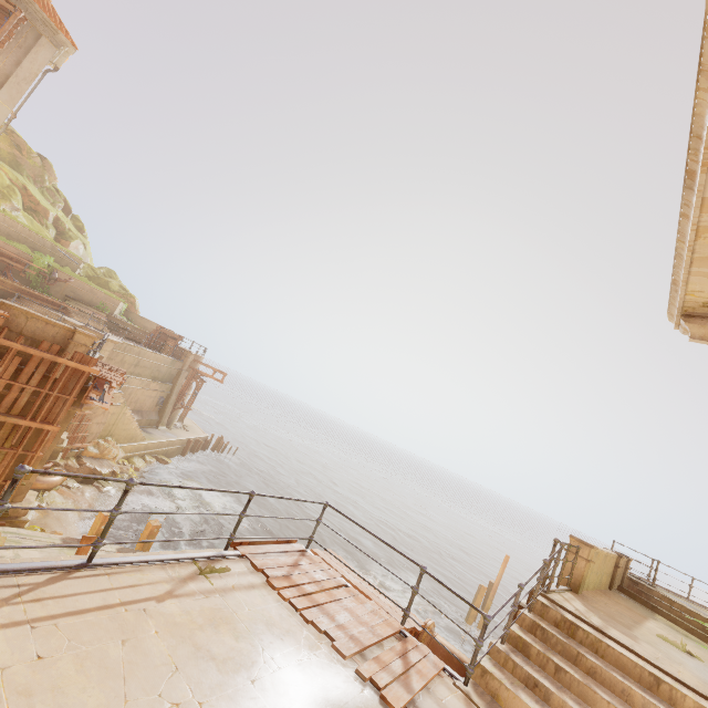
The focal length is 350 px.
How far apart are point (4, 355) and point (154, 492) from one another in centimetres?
1601

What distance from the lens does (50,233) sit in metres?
31.2

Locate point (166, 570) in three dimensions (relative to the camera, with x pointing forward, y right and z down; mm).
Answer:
(4512, -2390, 2756)

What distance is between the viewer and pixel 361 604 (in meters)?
5.81

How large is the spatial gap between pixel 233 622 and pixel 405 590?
26619 mm

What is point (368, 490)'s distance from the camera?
211ft

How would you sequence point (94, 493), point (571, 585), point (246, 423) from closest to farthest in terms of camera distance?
point (571, 585) < point (94, 493) < point (246, 423)

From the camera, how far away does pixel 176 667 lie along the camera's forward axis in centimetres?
323

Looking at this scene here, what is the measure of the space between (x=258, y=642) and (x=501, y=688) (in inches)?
140

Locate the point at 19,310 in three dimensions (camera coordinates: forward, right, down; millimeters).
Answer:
(9344, -8833, -1153)

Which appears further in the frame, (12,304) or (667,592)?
(667,592)

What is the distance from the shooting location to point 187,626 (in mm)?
3760

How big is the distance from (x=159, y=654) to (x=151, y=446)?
26.6m

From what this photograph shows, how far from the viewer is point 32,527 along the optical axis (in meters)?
10.8

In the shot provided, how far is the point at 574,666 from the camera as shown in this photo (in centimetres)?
554

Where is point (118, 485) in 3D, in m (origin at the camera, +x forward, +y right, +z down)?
(20.50, -13.61, 7.59)

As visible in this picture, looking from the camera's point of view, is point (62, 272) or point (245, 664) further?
point (62, 272)

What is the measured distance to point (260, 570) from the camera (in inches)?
216

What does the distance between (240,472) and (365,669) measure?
37024 mm

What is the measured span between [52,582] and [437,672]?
489 cm

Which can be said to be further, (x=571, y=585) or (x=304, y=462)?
(x=304, y=462)

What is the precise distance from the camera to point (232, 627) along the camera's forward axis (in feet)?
13.3

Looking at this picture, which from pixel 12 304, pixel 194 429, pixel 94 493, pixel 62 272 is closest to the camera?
pixel 12 304
